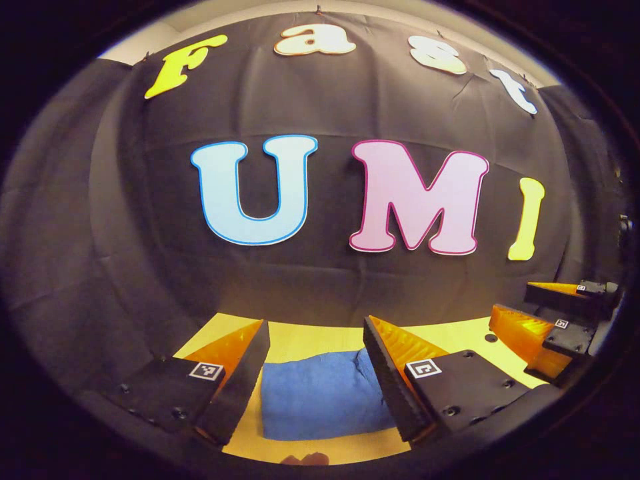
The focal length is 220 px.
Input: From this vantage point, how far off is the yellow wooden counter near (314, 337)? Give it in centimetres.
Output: About 55.5 cm.
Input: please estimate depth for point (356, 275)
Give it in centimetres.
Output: I'd say 52.8 cm.
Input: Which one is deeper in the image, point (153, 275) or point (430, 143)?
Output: That would be point (153, 275).
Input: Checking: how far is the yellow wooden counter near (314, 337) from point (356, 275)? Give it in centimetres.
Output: It comes to 24.1 cm.
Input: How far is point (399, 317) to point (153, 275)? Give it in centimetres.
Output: They're about 83.2 cm apart.
